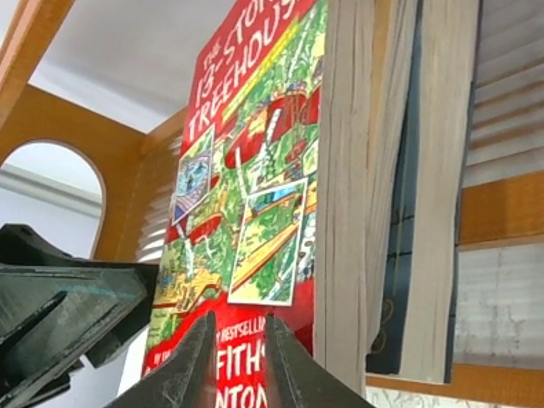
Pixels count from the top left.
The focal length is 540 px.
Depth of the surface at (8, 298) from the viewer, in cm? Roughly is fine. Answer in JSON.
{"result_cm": 23}

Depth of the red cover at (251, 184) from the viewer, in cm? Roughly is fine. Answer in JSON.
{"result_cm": 19}

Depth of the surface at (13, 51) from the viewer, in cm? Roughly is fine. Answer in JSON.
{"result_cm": 20}

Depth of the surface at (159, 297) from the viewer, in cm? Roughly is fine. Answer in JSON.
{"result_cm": 25}

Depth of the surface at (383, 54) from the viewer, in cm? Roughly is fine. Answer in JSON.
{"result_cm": 17}

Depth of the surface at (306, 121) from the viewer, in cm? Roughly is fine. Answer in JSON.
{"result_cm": 17}

